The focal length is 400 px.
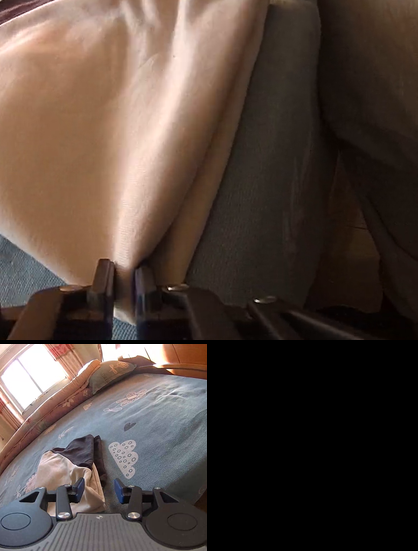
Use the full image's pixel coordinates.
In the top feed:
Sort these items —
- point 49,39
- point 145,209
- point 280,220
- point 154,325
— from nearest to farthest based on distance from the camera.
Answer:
1. point 154,325
2. point 145,209
3. point 280,220
4. point 49,39

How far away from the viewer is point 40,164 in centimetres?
17.9

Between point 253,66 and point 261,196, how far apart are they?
0.07m

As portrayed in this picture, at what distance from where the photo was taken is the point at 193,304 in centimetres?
9.3

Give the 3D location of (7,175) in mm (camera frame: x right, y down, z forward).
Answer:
(-95, 3, 174)

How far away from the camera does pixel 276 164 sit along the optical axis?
0.19m

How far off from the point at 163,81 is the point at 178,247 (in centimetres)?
8.0

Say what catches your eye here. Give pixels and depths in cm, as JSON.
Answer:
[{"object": "garment", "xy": [76, 92], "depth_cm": 19.6}]

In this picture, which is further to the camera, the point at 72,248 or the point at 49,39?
the point at 49,39

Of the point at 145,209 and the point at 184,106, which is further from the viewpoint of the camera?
the point at 184,106

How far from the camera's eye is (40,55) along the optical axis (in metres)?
0.21

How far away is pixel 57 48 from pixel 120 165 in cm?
9.2

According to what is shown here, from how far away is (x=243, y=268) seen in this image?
16.4 cm

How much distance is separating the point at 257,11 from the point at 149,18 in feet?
0.20

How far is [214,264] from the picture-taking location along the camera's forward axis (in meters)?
0.16

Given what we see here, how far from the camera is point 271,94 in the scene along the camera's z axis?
20.4cm

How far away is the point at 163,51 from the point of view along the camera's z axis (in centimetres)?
19.7

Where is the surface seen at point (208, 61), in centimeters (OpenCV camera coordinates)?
(0.1, -5.0, 18.1)
